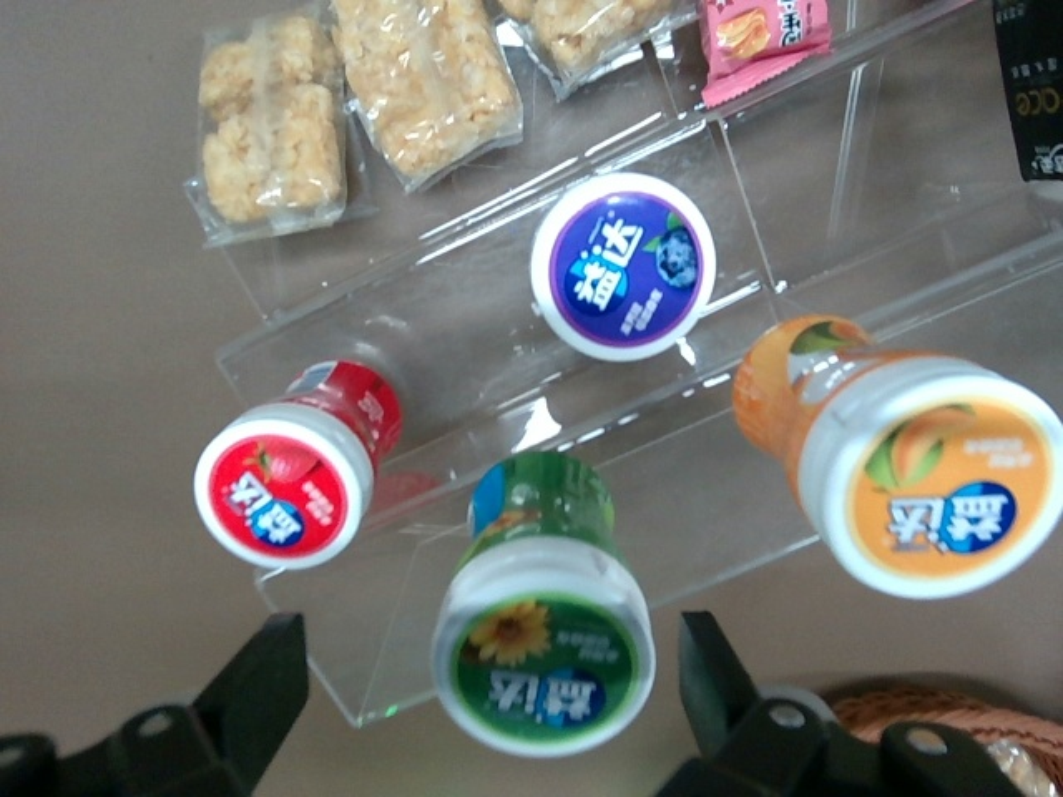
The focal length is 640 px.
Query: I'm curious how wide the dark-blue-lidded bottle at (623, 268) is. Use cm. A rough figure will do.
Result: 5 cm
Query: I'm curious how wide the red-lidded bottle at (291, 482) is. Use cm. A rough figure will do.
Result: 5 cm
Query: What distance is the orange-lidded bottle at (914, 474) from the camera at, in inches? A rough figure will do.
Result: 5 in
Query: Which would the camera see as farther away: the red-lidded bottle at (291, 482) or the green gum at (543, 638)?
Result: the red-lidded bottle
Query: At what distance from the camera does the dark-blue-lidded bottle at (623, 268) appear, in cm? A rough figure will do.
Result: 19 cm
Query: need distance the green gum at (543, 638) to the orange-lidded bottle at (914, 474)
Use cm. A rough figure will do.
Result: 9 cm
